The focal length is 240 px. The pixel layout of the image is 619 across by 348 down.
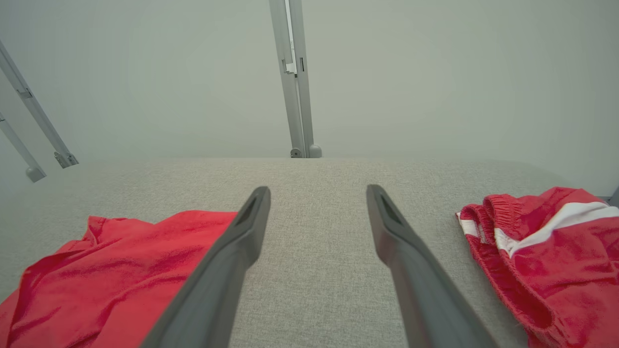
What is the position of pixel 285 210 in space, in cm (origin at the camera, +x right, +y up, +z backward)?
(-3.3, -5.0, -33.6)

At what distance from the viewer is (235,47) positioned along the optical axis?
651 mm

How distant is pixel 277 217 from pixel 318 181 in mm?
100

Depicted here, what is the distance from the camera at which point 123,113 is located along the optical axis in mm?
828

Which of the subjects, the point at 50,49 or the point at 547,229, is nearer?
the point at 547,229

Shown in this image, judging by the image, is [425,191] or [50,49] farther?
[50,49]

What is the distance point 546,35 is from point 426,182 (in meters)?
0.510

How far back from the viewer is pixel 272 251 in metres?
0.280

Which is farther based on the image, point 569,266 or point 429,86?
point 429,86

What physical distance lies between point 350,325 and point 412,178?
0.246 metres

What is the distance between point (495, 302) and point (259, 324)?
0.689ft

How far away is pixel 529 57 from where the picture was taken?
554 millimetres

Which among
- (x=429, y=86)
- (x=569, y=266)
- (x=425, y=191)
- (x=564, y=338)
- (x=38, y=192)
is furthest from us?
(x=429, y=86)

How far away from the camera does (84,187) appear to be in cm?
45.1

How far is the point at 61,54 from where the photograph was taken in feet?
2.427

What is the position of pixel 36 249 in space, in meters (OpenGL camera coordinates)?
(-0.379, -0.104, -0.319)

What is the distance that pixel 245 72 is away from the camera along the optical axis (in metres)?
0.686

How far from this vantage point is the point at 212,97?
74.3 centimetres

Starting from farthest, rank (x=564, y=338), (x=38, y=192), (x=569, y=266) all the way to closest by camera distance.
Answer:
(x=38, y=192)
(x=569, y=266)
(x=564, y=338)

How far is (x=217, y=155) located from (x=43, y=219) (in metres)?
0.514

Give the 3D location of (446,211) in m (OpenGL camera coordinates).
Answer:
(0.175, -0.047, -0.310)

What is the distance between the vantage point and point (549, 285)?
0.193 m

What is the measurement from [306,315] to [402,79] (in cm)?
60.8
